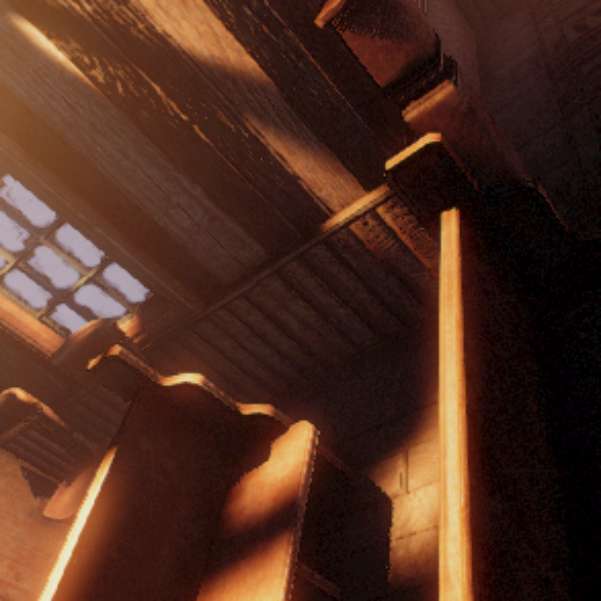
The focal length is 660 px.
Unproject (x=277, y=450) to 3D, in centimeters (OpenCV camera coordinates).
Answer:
(-9, 71, 306)

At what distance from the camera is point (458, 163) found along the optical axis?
2141 millimetres

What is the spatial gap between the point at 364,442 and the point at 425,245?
1.11 meters

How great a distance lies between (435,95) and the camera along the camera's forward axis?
9.95ft

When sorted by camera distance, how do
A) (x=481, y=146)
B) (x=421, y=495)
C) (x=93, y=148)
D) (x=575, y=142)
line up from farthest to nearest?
(x=575, y=142)
(x=93, y=148)
(x=481, y=146)
(x=421, y=495)

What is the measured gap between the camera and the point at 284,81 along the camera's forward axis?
3102mm

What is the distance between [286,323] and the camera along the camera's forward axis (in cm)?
402

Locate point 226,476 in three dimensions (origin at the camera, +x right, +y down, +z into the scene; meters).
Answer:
(-0.34, 0.87, 3.20)

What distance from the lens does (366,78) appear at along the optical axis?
3.47 meters

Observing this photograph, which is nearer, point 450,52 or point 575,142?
point 575,142

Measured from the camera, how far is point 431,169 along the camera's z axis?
2.15 m

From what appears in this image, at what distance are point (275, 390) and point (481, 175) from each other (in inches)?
79.3

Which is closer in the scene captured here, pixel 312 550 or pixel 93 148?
pixel 312 550

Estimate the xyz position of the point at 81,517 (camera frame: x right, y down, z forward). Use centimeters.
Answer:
(-84, 85, 258)

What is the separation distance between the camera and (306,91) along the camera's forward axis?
311 cm

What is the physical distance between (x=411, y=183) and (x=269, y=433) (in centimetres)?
153

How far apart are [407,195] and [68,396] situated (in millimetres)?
3431

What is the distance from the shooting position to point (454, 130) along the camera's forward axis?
123 inches

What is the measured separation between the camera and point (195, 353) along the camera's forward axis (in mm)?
4318

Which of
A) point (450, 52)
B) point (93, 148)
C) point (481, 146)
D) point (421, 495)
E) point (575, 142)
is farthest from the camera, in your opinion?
point (450, 52)

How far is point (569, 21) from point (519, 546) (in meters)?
4.95

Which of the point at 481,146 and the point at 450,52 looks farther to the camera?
the point at 450,52

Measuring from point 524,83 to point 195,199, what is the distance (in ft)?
9.68
